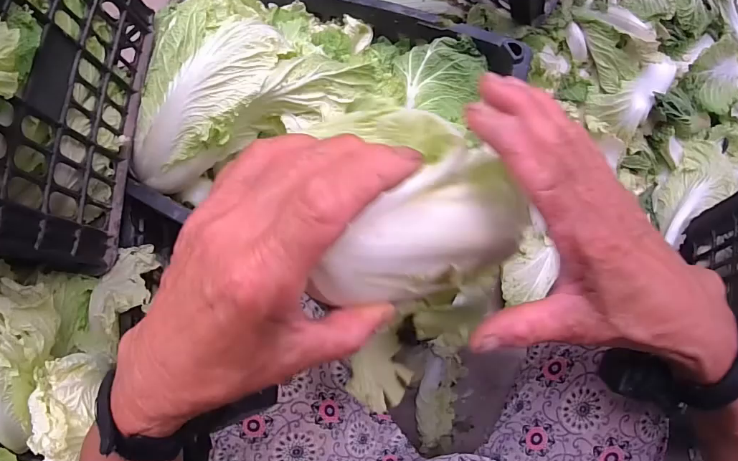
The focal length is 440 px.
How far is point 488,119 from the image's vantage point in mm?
175

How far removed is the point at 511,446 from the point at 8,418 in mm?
522

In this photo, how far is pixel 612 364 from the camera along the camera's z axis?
23.9 cm

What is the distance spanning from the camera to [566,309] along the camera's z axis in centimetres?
19.5

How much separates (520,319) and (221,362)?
13.7 centimetres

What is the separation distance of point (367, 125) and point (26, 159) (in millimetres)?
323

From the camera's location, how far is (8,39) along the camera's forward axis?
0.653ft

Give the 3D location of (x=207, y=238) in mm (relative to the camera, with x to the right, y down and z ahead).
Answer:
(-57, 3, 150)

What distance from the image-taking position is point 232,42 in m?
0.41

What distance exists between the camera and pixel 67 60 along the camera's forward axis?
33.2 centimetres

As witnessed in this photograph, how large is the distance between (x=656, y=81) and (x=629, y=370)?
57.0cm

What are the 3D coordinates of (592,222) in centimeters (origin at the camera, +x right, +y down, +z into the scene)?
(9.9, -0.3, 17.6)

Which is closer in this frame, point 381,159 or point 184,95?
point 381,159

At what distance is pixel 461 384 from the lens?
2.058ft

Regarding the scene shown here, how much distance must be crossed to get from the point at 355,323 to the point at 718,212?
0.61m

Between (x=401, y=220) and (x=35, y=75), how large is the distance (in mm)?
347

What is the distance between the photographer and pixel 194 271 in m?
0.15

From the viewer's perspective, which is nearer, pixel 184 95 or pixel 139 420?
pixel 139 420

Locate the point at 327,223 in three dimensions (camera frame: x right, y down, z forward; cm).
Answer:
(-1.3, -0.2, 13.8)

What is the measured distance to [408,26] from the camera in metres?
0.48
